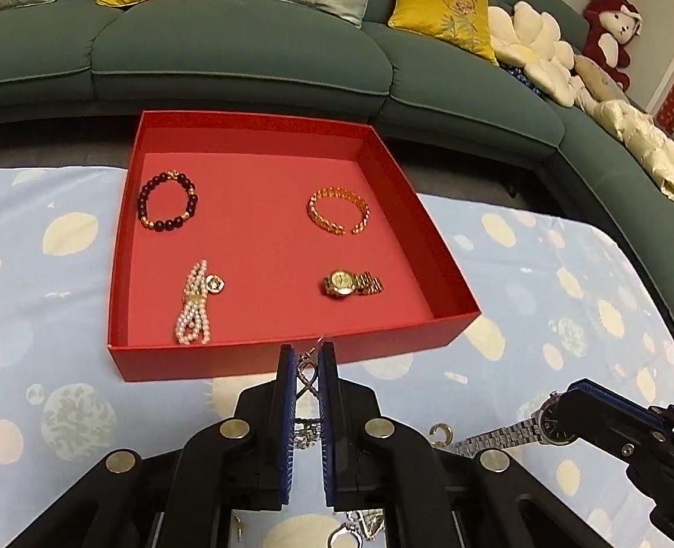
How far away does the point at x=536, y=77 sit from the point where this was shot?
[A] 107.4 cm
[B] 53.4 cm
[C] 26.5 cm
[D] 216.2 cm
A
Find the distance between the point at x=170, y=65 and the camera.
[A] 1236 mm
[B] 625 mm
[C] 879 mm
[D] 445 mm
B
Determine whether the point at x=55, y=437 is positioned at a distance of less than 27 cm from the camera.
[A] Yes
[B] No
A
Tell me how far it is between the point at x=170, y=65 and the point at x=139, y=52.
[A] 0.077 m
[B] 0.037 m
A
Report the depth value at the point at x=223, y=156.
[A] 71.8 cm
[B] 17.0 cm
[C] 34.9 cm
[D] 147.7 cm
C
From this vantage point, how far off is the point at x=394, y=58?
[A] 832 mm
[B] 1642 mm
A
